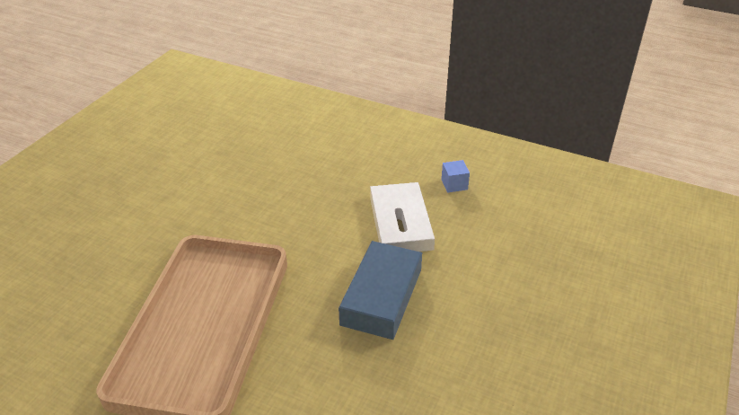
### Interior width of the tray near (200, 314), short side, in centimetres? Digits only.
9

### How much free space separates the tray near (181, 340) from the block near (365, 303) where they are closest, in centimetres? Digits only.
6

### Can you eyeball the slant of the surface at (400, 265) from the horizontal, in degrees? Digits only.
0

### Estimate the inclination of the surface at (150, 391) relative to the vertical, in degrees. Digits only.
90

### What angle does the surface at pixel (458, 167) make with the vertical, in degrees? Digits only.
90

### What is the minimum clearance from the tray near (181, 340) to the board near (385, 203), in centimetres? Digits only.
9

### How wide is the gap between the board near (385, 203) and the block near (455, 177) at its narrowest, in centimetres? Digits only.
3

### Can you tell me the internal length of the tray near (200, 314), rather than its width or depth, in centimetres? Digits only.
17

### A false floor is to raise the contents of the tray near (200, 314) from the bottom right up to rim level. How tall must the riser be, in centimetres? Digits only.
1

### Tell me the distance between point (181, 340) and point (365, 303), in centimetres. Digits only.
15

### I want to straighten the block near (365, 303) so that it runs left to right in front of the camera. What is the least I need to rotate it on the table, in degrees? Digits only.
71

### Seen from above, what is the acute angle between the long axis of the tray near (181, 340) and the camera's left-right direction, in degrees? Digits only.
79

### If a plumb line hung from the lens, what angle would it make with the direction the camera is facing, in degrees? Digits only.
49

